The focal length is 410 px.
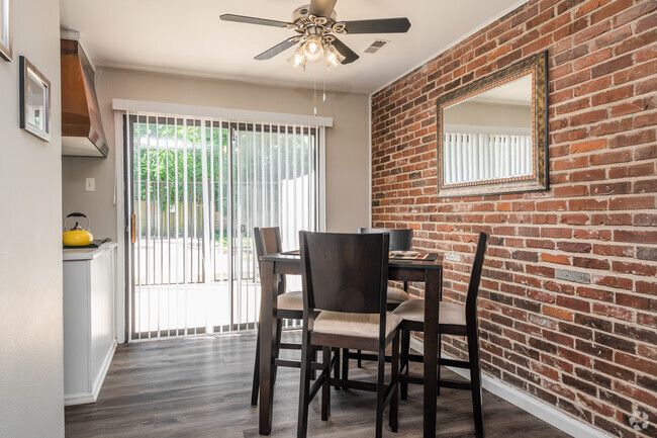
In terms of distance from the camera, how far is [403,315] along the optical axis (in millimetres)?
2311

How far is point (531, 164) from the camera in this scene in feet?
8.29

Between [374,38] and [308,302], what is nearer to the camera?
[308,302]

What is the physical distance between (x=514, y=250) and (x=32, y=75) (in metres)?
2.65

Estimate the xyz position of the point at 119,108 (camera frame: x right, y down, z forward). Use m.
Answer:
(-1.86, -0.98, 3.70)

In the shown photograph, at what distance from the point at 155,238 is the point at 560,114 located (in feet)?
11.1

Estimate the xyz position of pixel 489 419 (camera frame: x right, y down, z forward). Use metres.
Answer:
(0.93, 1.16, 2.40)

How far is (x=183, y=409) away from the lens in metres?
2.49

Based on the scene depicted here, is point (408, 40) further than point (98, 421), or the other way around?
point (408, 40)

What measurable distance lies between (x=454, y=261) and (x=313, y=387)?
1.67 metres

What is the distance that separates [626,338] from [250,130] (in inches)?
136

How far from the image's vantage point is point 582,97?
86.2 inches

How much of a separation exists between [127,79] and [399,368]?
3427mm

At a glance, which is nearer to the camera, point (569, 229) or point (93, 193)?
point (569, 229)

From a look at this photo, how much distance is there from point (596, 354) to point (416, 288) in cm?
183

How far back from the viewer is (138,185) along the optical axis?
3.80m

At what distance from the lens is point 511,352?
2.66 meters

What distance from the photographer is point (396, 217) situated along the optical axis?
4.14 m

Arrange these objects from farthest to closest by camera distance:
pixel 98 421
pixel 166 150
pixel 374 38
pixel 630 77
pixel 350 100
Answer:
pixel 350 100
pixel 166 150
pixel 374 38
pixel 98 421
pixel 630 77

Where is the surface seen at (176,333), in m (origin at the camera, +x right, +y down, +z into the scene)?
(-1.45, 1.09, 3.95)

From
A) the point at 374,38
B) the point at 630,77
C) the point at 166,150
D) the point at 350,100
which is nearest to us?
the point at 630,77

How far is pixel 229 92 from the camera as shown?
4.14 meters

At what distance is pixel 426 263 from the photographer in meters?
2.21
